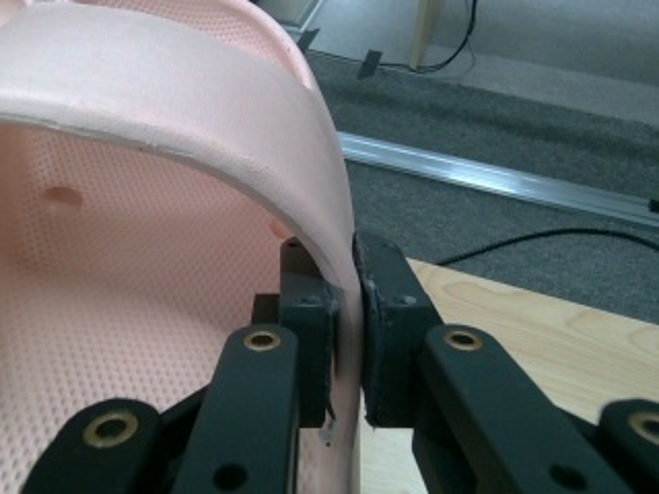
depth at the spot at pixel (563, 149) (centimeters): 131.0
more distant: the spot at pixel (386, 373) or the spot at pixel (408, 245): spot at pixel (408, 245)
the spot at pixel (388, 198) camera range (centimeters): 122.9
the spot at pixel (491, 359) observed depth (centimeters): 6.8
